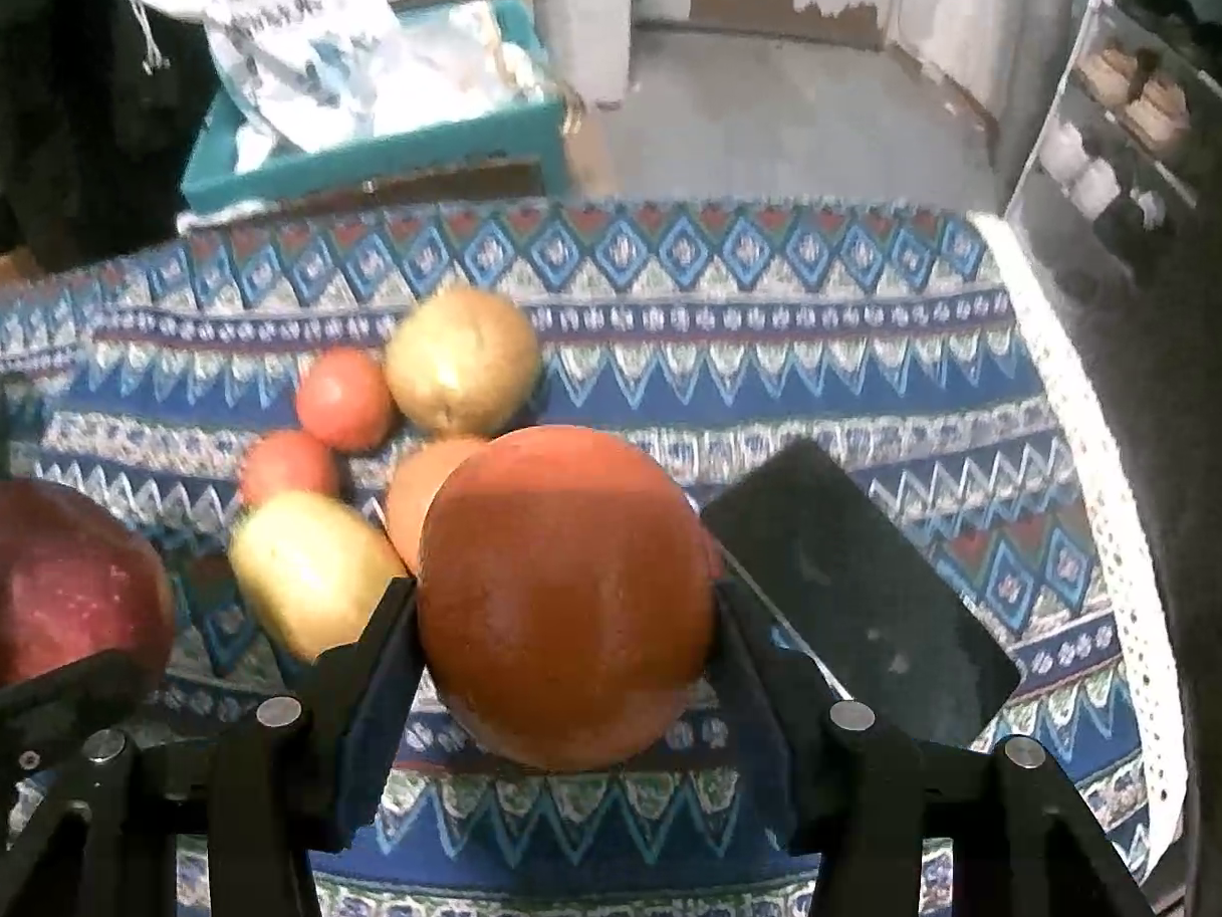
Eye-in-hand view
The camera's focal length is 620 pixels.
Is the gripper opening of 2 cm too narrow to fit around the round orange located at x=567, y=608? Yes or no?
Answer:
yes
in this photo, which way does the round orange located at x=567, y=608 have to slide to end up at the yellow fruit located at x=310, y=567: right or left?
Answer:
left
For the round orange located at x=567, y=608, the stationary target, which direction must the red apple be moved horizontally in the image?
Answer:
right
